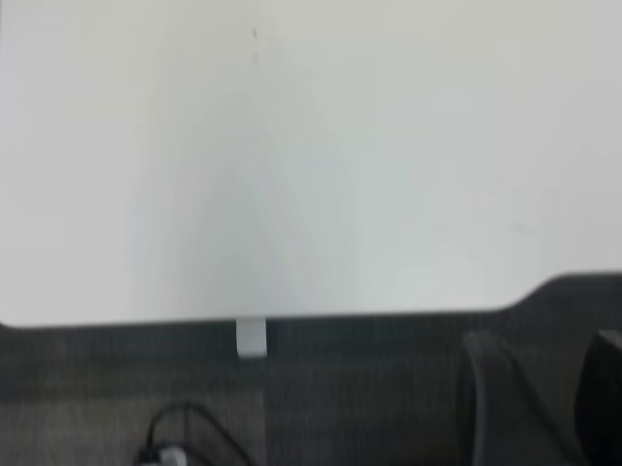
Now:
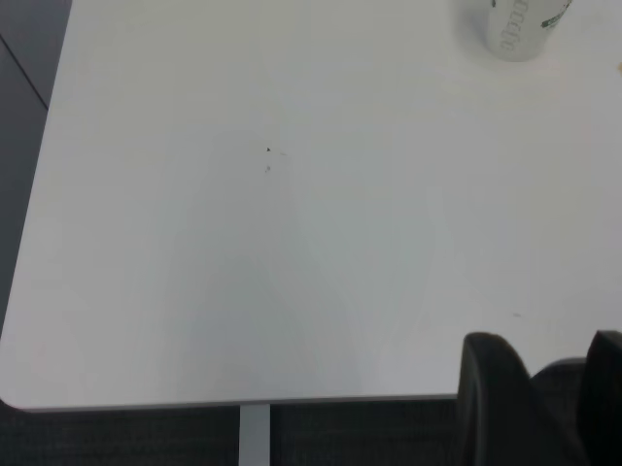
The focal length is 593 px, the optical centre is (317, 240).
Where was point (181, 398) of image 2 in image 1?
[176, 314]
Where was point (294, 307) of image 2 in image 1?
[289, 221]
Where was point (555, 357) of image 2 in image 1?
[553, 271]
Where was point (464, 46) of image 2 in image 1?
out of view
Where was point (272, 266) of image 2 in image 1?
[264, 177]
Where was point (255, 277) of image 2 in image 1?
[246, 189]
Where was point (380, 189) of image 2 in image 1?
[380, 89]
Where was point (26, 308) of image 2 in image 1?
[8, 222]
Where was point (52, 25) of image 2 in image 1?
out of view
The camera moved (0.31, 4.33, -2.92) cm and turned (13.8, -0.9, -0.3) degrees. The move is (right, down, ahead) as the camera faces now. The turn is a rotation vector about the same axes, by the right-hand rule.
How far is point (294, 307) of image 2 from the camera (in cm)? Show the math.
In image 1: (289, 221)
Lens distortion: small
Without the rotation = (289, 221) rotated by (-13.8, 0.9, 0.3) degrees = (298, 366)
Shift in y = 366 - 307 = 59 px
Pixels from centre = 366 - 240 = 126 px
Depth = (focal length · move down - pixels from centre · move ahead) / shift = (593 · 4.33 - 126 · (-2.92)) / 59 = (2567.69 - (-367.92)) / 59 = 2935.61 / 59 = 49.8 cm
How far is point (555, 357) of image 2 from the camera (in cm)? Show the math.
In image 1: (553, 271)
Lens distortion: small
Without the rotation = (553, 271) rotated by (-13.8, 0.9, 0.3) degrees = (574, 421)
Shift in y = 421 - 357 = 64 px
Pixels from centre = 421 - 240 = 181 px
Depth = (focal length · move down - pixels from centre · move ahead) / shift = (593 · 4.33 - 181 · (-2.92)) / 64 = (2567.69 - (-528.52)) / 64 = 3096.21 / 64 = 48.4 cm
